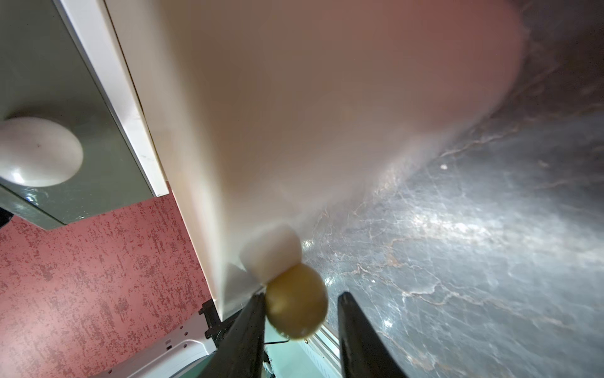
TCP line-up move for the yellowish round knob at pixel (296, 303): 0.001 m to the left; 0.009 m up
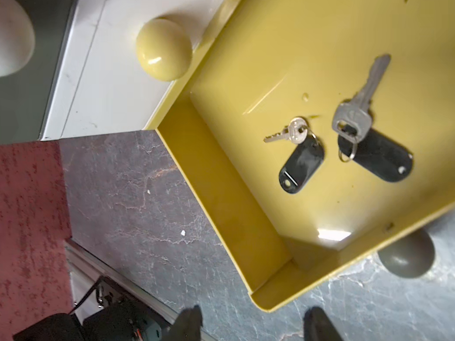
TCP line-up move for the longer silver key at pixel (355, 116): 0.070 m to the right; 0.025 m up
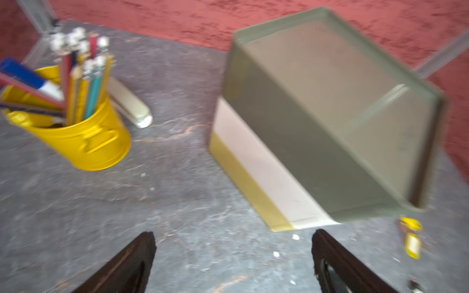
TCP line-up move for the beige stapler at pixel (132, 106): 0.178 m to the left; 0.014 m up
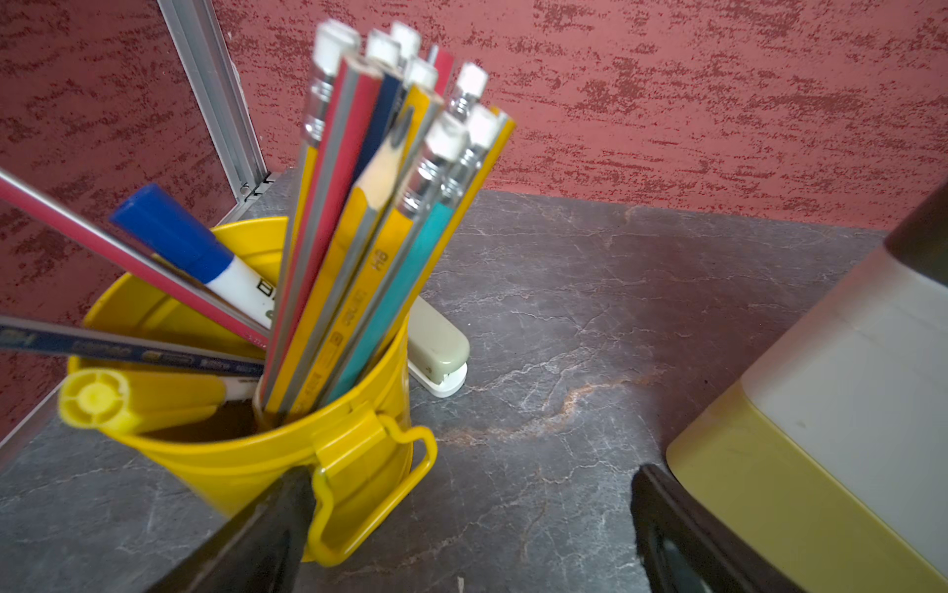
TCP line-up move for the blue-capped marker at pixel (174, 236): 0.097 m to the left; 0.055 m up
